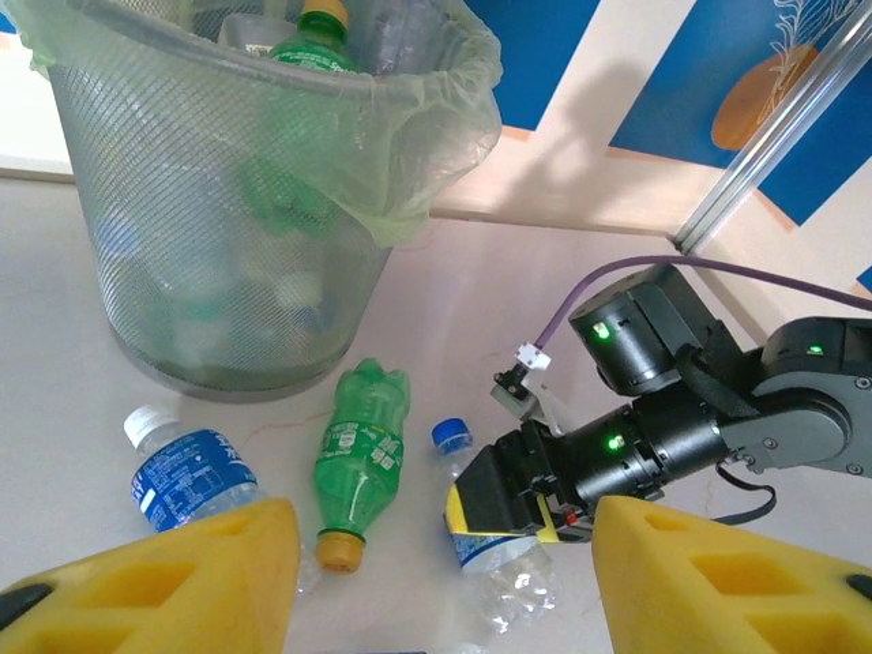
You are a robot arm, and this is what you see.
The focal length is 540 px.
Q1. To stop the crushed green bottle seen at x=359, y=466 from being pushed sideways into the blue-capped bottle seen at x=510, y=575, which side of the crushed green bottle seen at x=359, y=466 should a stopper go on, left or right, as the camera sees it?
A1. Right.

Q2. Which horizontal direction in the camera image points from the crushed green bottle seen at x=359, y=466 toward the blue-capped bottle seen at x=510, y=575: right or left?
A2. Right.

Q3. Hand placement for shoving the yellow-capped green bottle seen at x=316, y=47 toward the gripper: right or left side of it, from the camera's view?
A3. Left.

Q4. If a scanner read this picture from top to bottom, which of the blue-capped bottle seen at x=510, y=575 or the crushed green bottle seen at x=359, y=466 would get scanned first?
A4. The crushed green bottle.

